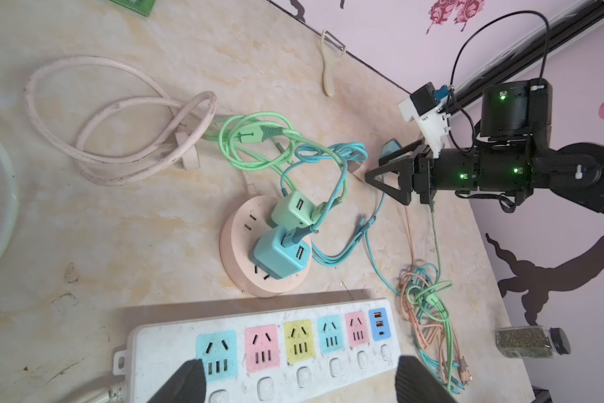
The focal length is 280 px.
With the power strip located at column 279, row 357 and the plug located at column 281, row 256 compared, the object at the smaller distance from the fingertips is the plug.
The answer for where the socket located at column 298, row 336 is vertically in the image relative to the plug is down.
